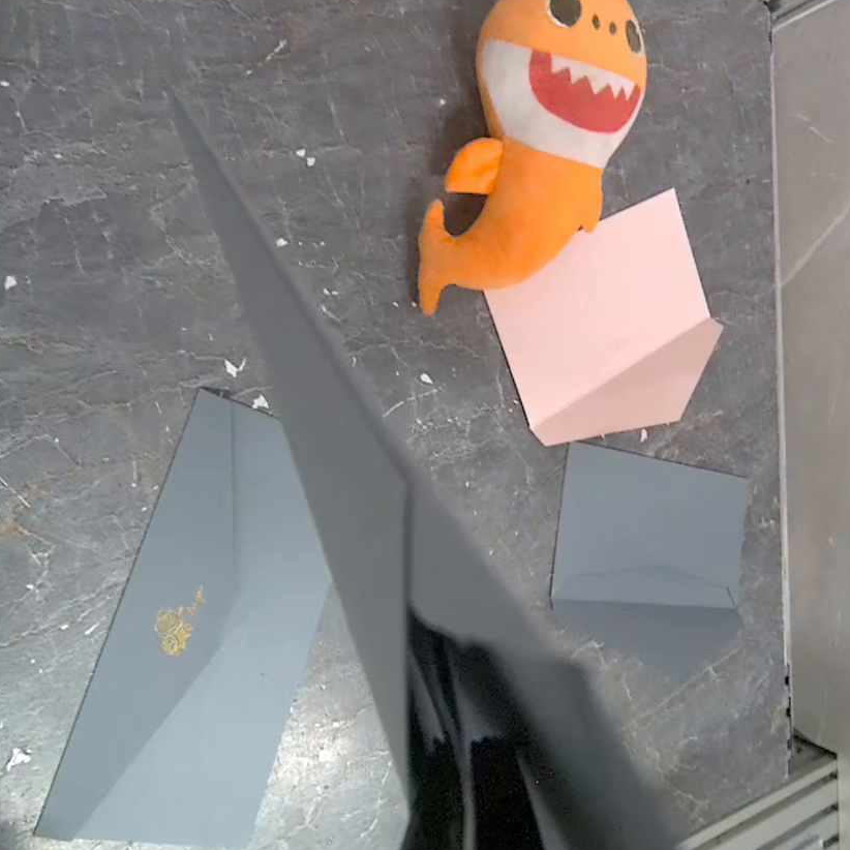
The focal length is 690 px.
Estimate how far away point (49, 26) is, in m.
0.350
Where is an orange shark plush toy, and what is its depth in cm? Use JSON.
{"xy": [558, 34], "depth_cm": 42.0}
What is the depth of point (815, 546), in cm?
73.6
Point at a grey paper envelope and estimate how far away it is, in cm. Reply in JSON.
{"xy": [193, 686], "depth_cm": 38.1}
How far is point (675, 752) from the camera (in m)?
0.589
